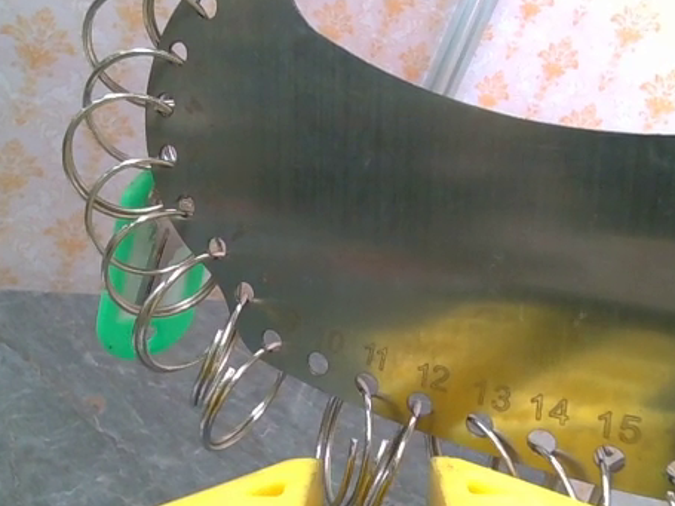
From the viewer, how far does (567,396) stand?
88 millimetres

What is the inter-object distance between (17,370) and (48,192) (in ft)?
0.697

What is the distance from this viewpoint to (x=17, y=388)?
44.7 centimetres

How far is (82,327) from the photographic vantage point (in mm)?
549

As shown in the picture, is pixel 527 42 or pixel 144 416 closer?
pixel 144 416

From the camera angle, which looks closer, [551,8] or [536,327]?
[536,327]

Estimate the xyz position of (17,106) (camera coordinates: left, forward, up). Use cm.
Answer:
(29.5, 55.6, 13.6)

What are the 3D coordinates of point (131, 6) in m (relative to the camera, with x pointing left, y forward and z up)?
(0.195, 0.567, 0.234)

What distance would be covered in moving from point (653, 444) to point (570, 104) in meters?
0.665

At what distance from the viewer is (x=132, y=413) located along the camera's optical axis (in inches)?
18.34

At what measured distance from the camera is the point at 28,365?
475 millimetres

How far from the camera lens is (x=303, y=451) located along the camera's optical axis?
1.631 feet

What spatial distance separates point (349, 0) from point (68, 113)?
0.335 metres

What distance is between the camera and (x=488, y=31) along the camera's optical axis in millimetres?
775

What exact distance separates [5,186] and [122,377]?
0.234m

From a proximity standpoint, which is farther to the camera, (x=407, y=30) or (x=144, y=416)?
(x=407, y=30)

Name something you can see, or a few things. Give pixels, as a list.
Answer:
- keyring (419,407)
- green key (135,294)

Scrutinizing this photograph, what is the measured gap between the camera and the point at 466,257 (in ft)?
0.304
